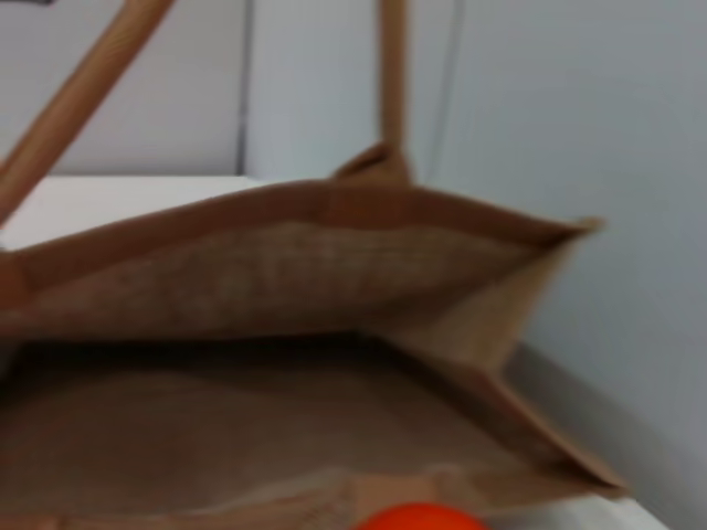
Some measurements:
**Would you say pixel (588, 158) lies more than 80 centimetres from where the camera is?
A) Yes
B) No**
B)

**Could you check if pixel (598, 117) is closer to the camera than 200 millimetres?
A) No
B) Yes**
A)

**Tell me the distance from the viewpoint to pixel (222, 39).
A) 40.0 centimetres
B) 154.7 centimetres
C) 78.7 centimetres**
C)

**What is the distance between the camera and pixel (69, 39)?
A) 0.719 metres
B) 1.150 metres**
A)

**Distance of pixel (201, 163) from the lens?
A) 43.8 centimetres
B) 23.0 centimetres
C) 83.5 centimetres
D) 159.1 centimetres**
C)

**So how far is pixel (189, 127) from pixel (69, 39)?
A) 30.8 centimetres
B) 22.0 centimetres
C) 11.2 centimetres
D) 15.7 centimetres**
D)

